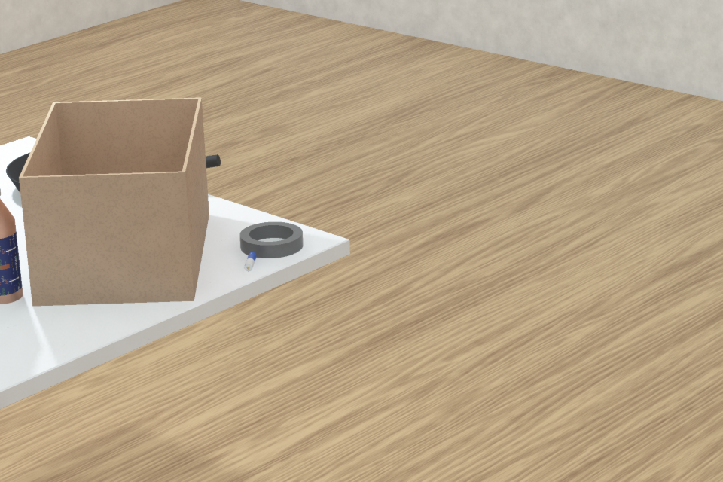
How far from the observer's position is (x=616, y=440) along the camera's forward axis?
13.917 feet

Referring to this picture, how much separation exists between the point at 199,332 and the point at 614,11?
2.435m

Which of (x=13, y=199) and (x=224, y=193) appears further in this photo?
(x=224, y=193)

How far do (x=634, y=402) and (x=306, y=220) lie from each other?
1.449 m

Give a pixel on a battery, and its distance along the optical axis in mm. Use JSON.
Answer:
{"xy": [250, 261], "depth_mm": 3158}

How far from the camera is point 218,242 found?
10.747 ft

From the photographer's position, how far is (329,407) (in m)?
4.438

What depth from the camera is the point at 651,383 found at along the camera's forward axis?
4498 millimetres

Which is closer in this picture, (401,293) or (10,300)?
(10,300)

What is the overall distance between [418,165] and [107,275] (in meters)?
2.988

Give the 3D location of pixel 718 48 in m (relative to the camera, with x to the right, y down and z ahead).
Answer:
(1.203, -0.648, 6.390)

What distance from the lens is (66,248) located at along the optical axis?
9.884 ft

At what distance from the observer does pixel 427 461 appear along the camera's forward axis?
13.721 feet

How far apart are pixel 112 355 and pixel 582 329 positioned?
209.2cm

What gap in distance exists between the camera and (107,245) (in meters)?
3.011

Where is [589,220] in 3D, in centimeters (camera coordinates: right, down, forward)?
(65.7, -6.0, 547.4)

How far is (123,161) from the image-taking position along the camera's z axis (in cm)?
335.6

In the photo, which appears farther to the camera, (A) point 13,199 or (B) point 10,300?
(A) point 13,199
